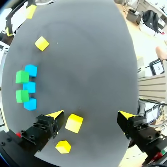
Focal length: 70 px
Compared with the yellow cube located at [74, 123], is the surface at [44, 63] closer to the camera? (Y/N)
N

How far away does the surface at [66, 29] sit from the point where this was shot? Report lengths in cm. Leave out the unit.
19.1

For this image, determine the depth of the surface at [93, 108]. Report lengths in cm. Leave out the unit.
16.2

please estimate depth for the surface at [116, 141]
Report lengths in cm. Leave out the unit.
14.5

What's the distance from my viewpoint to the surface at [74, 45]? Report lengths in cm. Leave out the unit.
18.1

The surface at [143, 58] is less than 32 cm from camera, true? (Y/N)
N

